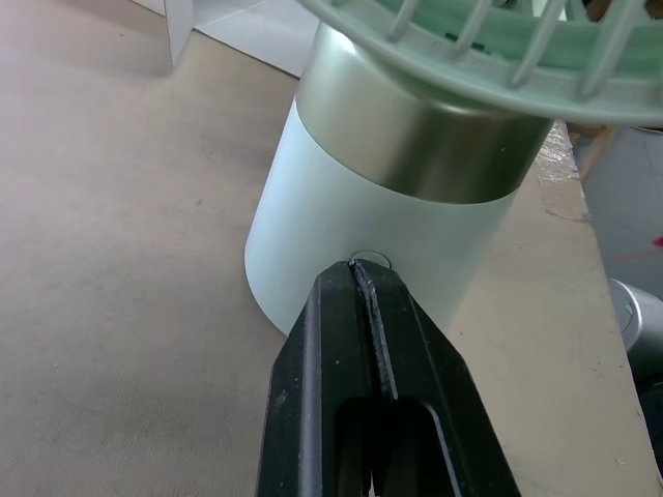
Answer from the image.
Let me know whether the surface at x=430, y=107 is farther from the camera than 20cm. No
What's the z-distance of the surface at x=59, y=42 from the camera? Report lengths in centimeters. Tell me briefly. Looks like 20.9cm.
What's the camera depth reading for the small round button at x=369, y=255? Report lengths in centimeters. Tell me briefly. Around 9.9cm.
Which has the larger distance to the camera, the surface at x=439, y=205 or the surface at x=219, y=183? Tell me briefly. The surface at x=219, y=183 lies farther out.
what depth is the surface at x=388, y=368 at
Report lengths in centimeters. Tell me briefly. Roughly 6.1cm from the viewpoint.
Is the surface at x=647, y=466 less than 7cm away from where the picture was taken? No
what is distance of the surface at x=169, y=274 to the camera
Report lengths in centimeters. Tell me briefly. Maybe 13.2cm.
